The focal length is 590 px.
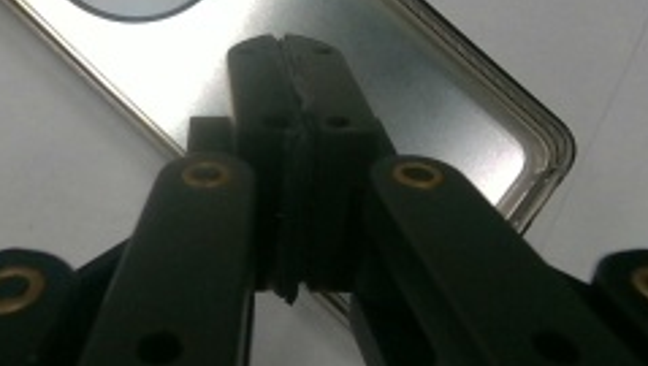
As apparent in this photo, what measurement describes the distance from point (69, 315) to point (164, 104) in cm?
9.5

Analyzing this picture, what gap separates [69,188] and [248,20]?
0.066m

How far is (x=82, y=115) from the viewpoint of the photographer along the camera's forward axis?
0.143 meters

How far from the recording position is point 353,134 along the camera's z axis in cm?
8.8

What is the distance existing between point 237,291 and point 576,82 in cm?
15.1

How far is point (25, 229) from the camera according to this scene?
0.135m

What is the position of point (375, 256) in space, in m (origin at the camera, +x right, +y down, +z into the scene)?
(0.007, 0.010, 0.086)

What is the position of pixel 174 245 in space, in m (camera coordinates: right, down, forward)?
(-0.017, 0.007, 0.066)

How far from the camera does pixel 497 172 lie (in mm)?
170

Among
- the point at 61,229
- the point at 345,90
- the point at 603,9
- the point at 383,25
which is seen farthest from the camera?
the point at 603,9

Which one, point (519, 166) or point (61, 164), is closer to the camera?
point (61, 164)

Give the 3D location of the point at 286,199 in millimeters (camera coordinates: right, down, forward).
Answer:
(-6, 2, 90)

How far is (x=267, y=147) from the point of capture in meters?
0.089

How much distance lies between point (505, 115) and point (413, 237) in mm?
112

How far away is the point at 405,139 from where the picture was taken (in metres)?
0.164

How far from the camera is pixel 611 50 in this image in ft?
0.613

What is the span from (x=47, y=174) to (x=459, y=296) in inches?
4.41

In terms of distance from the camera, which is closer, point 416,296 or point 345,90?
point 416,296

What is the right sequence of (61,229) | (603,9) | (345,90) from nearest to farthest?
(345,90)
(61,229)
(603,9)

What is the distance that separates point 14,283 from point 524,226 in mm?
138

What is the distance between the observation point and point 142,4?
15.1cm

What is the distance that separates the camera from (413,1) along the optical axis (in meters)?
0.171

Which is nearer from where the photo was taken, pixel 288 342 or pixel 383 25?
pixel 288 342
